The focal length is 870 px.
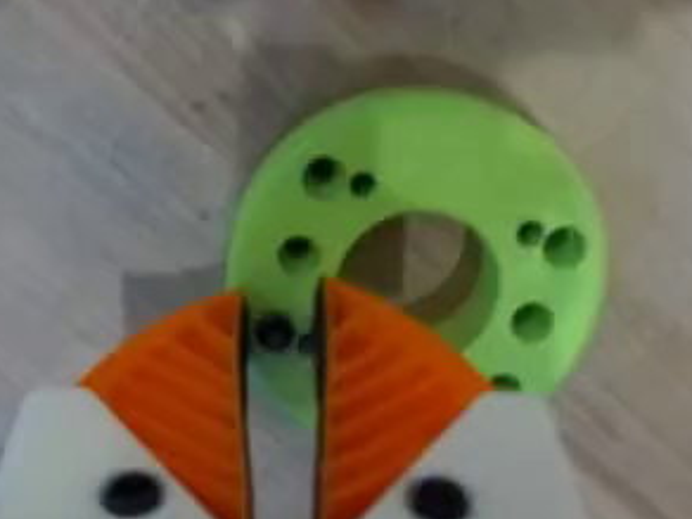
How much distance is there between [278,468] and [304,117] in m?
0.093

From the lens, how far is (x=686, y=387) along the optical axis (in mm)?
241

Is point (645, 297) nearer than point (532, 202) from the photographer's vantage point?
No

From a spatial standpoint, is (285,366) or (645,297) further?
(645,297)

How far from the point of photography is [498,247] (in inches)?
7.75

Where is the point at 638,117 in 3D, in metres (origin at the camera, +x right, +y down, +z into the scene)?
(0.069, -0.034, 0.216)

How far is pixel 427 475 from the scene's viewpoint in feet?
0.466

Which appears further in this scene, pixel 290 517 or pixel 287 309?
pixel 290 517

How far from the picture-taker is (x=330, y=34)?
202 mm

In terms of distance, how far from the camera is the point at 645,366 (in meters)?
0.238

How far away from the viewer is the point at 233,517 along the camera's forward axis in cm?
13.4

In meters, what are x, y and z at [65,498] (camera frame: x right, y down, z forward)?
(-0.045, 0.038, 0.135)

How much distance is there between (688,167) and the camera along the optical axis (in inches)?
8.72

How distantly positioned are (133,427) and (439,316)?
0.084 metres

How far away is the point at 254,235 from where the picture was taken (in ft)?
0.632

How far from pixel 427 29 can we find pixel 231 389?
96 mm

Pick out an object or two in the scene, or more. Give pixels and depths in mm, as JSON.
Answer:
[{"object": "green disc", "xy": [427, 250], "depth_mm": 209}]
